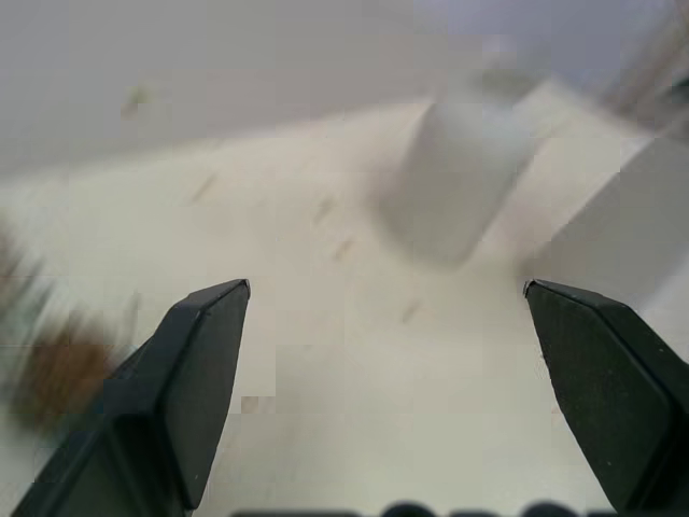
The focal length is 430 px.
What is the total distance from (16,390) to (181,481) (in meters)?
0.16

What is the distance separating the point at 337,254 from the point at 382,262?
3.5 centimetres

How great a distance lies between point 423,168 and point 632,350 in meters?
0.22

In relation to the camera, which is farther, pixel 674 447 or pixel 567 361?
pixel 567 361

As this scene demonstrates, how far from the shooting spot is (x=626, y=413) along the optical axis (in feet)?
0.22

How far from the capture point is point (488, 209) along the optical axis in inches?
11.32

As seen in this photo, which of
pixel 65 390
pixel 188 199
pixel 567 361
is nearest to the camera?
pixel 567 361

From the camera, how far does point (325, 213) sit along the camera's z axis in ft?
1.11

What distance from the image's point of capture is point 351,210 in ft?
1.15

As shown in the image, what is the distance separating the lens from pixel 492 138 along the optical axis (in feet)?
0.82

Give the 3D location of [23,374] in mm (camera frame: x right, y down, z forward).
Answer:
(-135, 48, 177)

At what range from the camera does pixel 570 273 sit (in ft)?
0.94

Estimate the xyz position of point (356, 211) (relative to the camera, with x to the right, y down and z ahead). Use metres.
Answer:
(0.010, -0.040, 0.351)

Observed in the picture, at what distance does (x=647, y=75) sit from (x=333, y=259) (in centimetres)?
98.2

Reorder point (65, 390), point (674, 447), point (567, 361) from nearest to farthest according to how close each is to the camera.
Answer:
point (674, 447)
point (567, 361)
point (65, 390)

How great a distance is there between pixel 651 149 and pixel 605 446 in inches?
9.48

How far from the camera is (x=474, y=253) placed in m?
0.35

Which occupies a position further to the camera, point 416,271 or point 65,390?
point 416,271

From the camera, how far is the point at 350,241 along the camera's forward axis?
32.5cm

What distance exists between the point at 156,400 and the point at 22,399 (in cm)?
16.2

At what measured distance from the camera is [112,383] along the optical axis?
0.06 metres

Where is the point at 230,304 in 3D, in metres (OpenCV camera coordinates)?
(-0.024, 0.009, 0.089)

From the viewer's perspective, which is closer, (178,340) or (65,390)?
(178,340)
